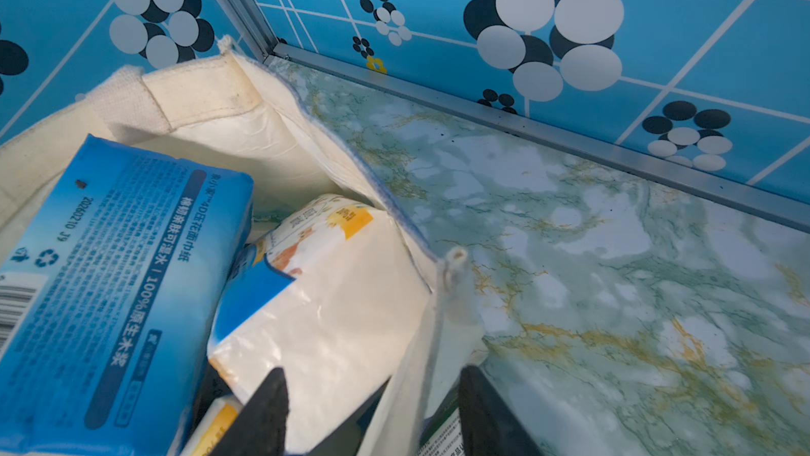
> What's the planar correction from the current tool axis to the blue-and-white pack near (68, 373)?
Left: 0.117 m / down: 0.031 m
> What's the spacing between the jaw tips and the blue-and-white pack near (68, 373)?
Roughly 0.124 m
